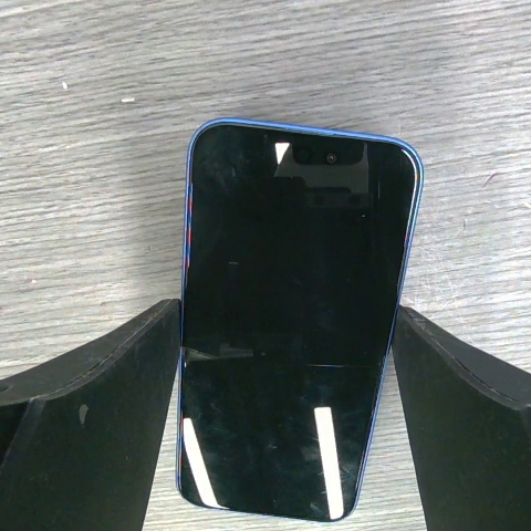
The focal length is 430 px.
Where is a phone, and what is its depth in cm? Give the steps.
Position in the image: (298, 254)
Edge pixels: (181, 308), (394, 333)
Size in the image = √((394 − 181)² + (333 − 308)²) = 214 px
Real size ≈ 7.1 cm
Depth = focal length × real size ÷ size in the image = 430 × 7.1 ÷ 214 = 14.3 cm
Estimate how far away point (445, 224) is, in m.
0.15
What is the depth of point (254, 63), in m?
0.14
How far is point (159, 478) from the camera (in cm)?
17.3
